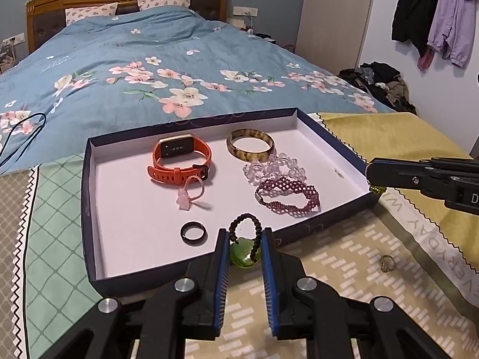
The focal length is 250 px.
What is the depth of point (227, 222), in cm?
22.8
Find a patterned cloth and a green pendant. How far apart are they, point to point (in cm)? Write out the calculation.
Patterned cloth: at (36, 241), depth ≈ 17.1 cm
Green pendant: at (239, 251), depth ≈ 12.0 cm
Gap across the image ≈ 19.5 cm
Depth gap = 17.1 − 12.0 = 5.1 cm
Total distance = √(gap across the image² + depth gap²) = √(19.5² + 5.1²) = 20.2 cm
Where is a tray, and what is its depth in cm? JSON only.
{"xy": [132, 219], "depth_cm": 21.5}
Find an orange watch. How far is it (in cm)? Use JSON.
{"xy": [171, 147], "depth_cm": 28.0}
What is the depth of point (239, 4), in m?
2.02
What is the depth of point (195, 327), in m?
0.07
